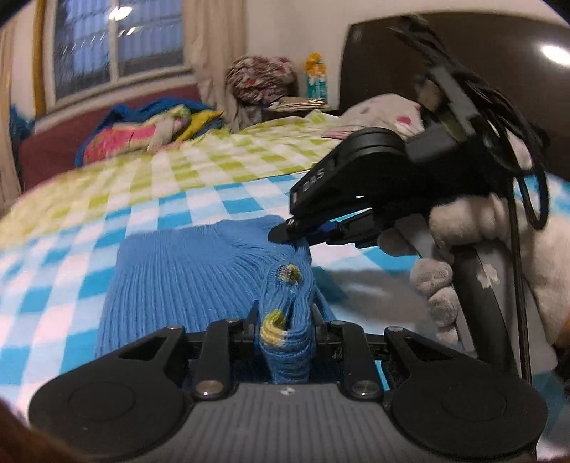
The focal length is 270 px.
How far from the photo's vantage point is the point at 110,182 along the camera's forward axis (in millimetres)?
604

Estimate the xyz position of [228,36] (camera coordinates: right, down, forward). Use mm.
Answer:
(-460, -1669, 1565)

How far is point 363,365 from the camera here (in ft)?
0.230

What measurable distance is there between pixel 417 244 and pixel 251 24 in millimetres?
2442

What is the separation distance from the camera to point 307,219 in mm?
183

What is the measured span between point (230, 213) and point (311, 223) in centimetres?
23.1

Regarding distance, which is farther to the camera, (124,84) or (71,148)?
(124,84)

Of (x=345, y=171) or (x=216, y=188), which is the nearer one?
(x=345, y=171)

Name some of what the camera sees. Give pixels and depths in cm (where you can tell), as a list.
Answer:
- dark headboard (392, 61): 92.6 cm
- pillow (385, 110): 71.0 cm
- blue-and-white checked bed cover (89, 228): 38.2 cm
- small blue ribbed knit garment (185, 271)
- green-checked cover (232, 150): 75.7 cm

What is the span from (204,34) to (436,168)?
213.5 centimetres

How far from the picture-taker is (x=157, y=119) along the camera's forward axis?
140.5 centimetres

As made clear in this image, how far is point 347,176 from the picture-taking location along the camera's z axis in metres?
0.140

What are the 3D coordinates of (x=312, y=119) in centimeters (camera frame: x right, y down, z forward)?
(13.1, -65.0, 123.0)

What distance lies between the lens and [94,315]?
211 mm

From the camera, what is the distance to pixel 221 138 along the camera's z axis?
95.1cm

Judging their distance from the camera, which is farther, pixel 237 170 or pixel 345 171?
pixel 237 170

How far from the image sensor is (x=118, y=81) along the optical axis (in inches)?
59.14

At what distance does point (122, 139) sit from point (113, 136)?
0.341 feet
